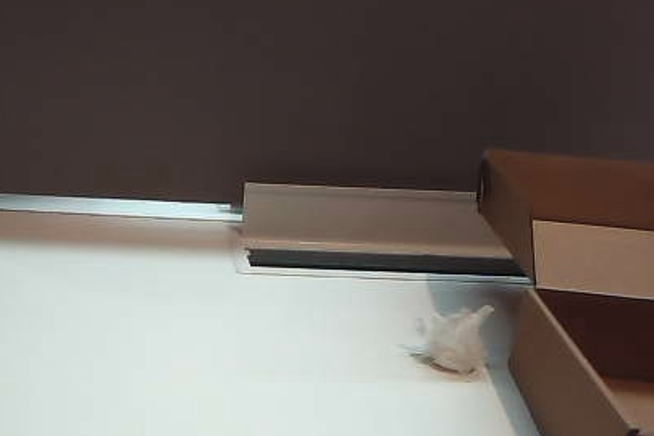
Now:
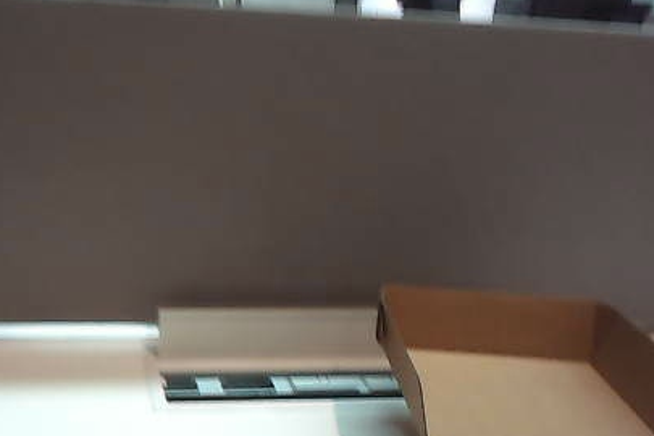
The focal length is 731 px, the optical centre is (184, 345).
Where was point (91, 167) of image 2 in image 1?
[185, 26]
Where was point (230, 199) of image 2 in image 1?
[325, 65]
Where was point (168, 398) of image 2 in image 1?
[252, 264]
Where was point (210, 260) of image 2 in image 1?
[301, 135]
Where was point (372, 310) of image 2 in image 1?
[469, 194]
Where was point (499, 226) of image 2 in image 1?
[613, 106]
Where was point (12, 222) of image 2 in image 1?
[103, 85]
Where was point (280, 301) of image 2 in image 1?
[371, 183]
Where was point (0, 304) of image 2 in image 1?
[87, 176]
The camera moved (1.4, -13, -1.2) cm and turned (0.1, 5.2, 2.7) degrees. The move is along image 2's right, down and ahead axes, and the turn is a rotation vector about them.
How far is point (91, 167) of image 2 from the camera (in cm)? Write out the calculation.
Match in image 1: (185, 26)
Lens distortion: small
With the camera's turn undone = (185, 26) rotated by (-0.1, -5.2, -2.7) degrees = (103, 28)
Disparity in y = 28 - 167 = -139 px
Pixels from centre = 28 - 345 = -317 px
Depth = (focal length * move down - pixels from centre * move ahead) / disparity = (731 * (-13) - (-317) * (-1.2)) / (-139) = (-9503 - 380.4) / (-139) = -9883.4 / (-139) = 71.1 cm
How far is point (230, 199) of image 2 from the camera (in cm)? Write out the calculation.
Match in image 1: (325, 65)
Lens distortion: small
With the camera's turn undone = (325, 65) rotated by (-0.1, -5.2, -2.7) degrees = (244, 65)
Disparity in y = 65 - 199 = -134 px
Pixels from centre = 65 - 345 = -280 px
Depth = (focal length * move down - pixels from centre * move ahead) / disparity = (731 * (-13) - (-280) * (-1.2)) / (-134) = (-9503 - 336) / (-134) = -9839 / (-134) = 73.4 cm
